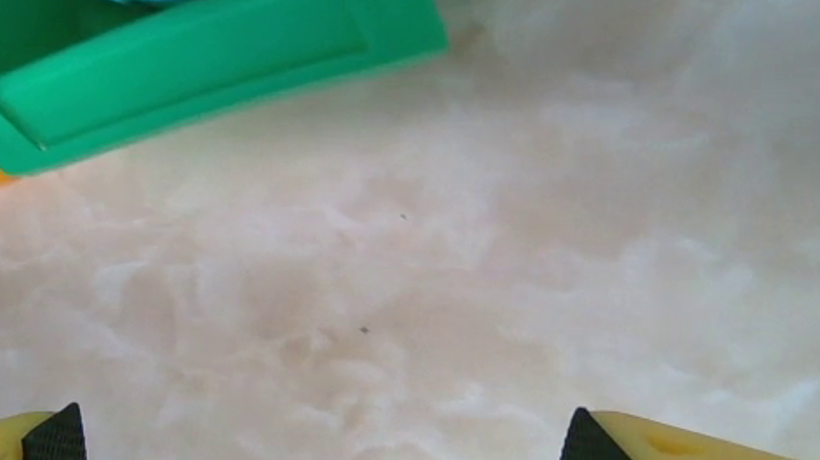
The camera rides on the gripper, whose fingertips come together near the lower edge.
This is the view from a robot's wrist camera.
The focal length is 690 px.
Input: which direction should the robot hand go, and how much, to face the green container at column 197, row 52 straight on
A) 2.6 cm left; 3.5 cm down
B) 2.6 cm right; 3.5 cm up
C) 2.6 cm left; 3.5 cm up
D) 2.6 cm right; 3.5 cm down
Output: C)
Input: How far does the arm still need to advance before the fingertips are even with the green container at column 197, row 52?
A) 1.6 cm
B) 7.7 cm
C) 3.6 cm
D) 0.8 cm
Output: B)
